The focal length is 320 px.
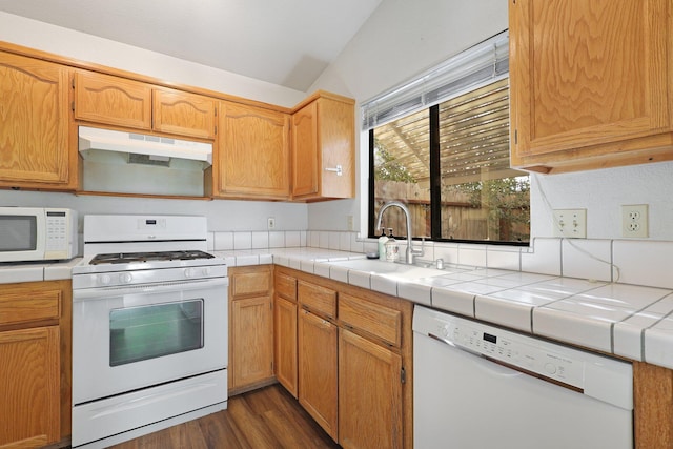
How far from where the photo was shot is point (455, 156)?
1898 millimetres

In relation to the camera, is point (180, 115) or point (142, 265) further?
point (180, 115)

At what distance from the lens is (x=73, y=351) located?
5.31 ft

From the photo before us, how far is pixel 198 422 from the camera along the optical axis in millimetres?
1882

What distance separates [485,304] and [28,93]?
2506mm

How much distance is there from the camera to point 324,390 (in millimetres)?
1683

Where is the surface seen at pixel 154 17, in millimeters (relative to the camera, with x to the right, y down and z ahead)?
(-1202, -1365, 2137)

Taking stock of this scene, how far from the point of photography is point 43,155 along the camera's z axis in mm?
1838

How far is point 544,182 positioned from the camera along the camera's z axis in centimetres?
134

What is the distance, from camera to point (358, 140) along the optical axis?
248cm

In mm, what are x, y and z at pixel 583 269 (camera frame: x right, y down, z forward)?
(920, 169, 1210)

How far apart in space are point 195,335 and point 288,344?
0.57m

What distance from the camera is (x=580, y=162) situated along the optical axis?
108cm

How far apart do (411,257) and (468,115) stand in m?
0.87

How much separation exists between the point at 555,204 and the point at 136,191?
254cm

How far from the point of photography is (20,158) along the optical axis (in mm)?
1790

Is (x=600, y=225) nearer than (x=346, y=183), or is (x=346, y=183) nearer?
(x=600, y=225)

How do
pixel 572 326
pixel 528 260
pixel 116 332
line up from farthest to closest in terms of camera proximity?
1. pixel 116 332
2. pixel 528 260
3. pixel 572 326

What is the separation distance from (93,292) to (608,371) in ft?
6.65

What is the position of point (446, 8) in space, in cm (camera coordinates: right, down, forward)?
(59, -117, 175)

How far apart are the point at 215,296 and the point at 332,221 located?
44.6 inches

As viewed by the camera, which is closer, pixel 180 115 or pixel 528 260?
pixel 528 260

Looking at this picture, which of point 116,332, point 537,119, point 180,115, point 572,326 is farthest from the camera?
point 180,115
